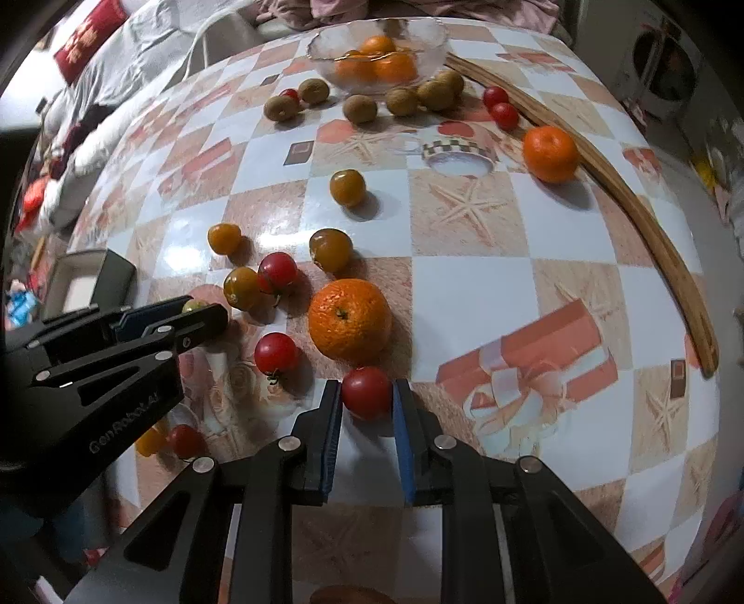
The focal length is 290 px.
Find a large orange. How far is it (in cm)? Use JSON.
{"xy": [349, 317], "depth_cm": 11.3}
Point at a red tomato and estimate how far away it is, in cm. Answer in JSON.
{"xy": [365, 386], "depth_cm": 11.2}
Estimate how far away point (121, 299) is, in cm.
17.9
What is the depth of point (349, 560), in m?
0.110
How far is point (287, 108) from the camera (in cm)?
18.4
